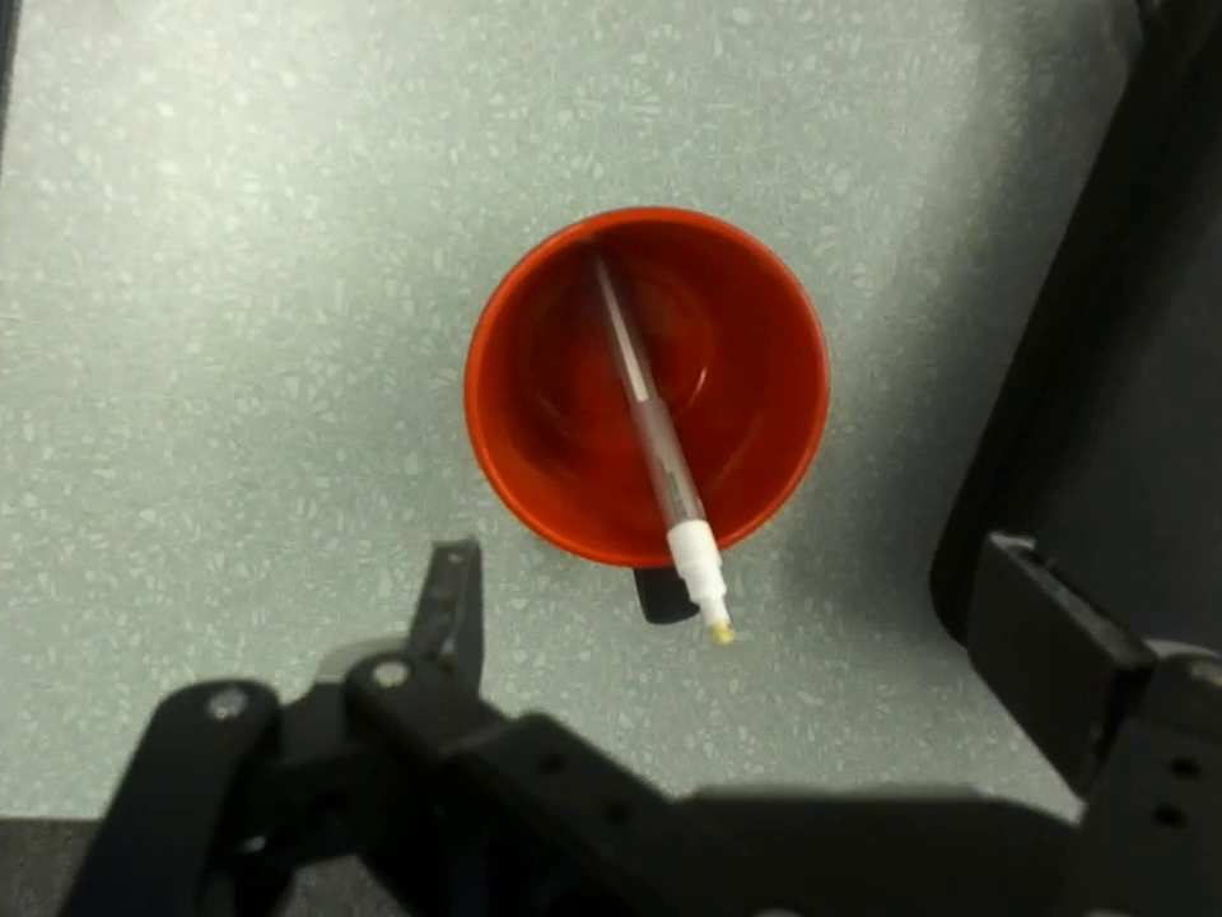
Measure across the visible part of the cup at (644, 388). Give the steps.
True size ≈ 8.7 cm
Opposite edges: (536, 533), (756, 241)
Size in the image = √((756 − 536)² + (533 − 241)²) = 366 px
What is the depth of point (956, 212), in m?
0.303
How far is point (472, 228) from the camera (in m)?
0.301
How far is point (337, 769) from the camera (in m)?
0.112
